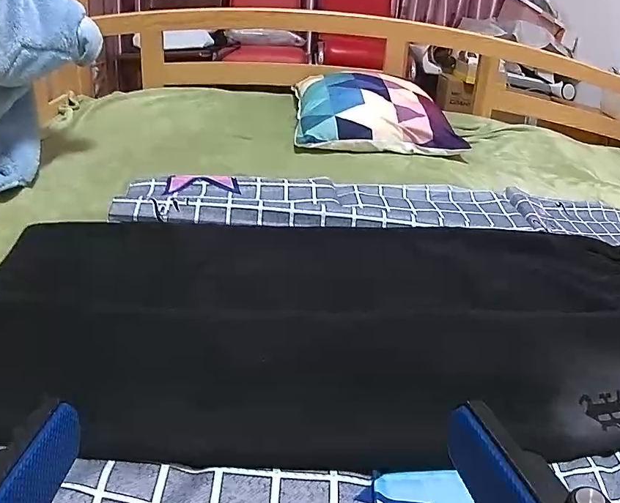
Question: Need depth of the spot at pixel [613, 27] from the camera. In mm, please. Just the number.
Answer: 1576

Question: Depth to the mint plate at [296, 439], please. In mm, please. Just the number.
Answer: Not in view.

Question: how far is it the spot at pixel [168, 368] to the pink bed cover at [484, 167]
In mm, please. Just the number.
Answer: Not in frame.

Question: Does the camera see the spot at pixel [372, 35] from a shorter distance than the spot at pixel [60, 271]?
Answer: No.

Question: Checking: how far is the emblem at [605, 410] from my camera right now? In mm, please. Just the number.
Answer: 368

